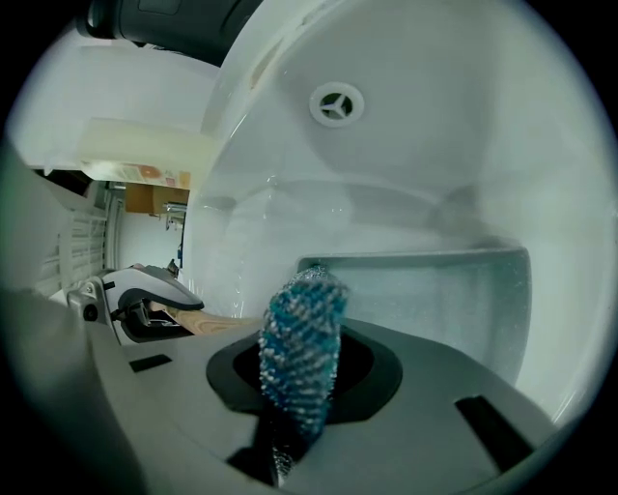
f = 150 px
- What depth does the camera see the spot at 271,225 at in cm? Roughly is fine. Write numbers in words.
- fifteen centimetres
- does the spot at 397,237 sit further than 21 centimetres away from the lens
Yes or no?
- no
- what's the real distance the spot at 327,228 to the spot at 315,216
Measure in cm. Roughly is fine. Write numbers in words.
- two centimetres
- Estimate how far from the lens the spot at 185,168 is. Measure in cm. Roughly is fine. Write numbers in words.
- sixteen centimetres
- The spot at 192,178: more than 33 centimetres from the lens or not? Yes or no?
- no
- i need the depth for the spot at 335,242
Measure in cm. Roughly is fine. Write numbers in words.
- fourteen centimetres
- Please tell me the depth of the spot at 327,228 as seen from the camera. Measure in cm. Roughly is fine. Write numbers in words.
- fifteen centimetres
- How far away from the viewer does the spot at 315,216 sit in cm? Roughly is fine. Write numbers in words.
- fifteen centimetres
